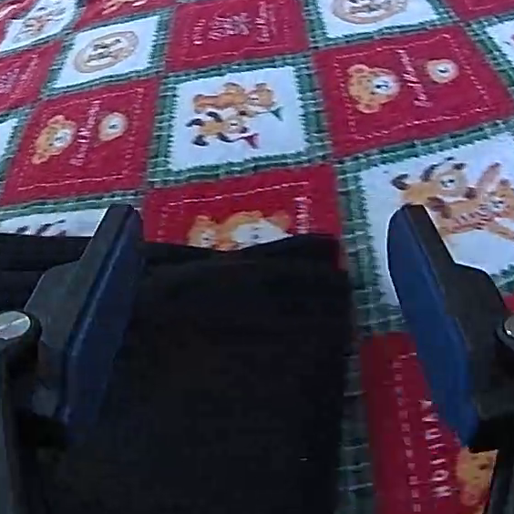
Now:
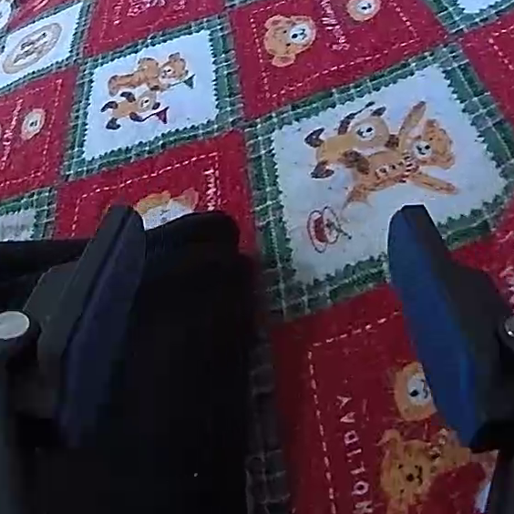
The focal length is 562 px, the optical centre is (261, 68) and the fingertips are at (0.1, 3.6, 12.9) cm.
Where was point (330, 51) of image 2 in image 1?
[412, 106]
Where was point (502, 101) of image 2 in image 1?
out of view
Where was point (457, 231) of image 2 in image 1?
out of view
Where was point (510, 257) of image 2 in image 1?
out of view
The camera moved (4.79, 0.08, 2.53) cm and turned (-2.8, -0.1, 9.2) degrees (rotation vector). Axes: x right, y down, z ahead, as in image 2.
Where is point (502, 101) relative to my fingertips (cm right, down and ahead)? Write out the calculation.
In image 1: out of view, so can't triangulate
Depth: about 18.8 cm
Right of the camera: about 8.7 cm
Down from the camera: about 1.2 cm
From the fingertips = (right, down, depth) - fingertips = (8.7, 1.2, 18.8) - (0.1, 3.6, 12.9) = (8.6, -2.4, 5.9) cm
Between the fingers? no
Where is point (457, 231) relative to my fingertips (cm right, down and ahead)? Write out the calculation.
In image 1: out of view, so can't triangulate
Depth: about 15.8 cm
Right of the camera: about 5.9 cm
Down from the camera: about 4.9 cm
From the fingertips = (right, down, depth) - fingertips = (5.9, 4.9, 15.8) - (0.1, 3.6, 12.9) = (5.8, 1.3, 2.9) cm
Between the fingers? no
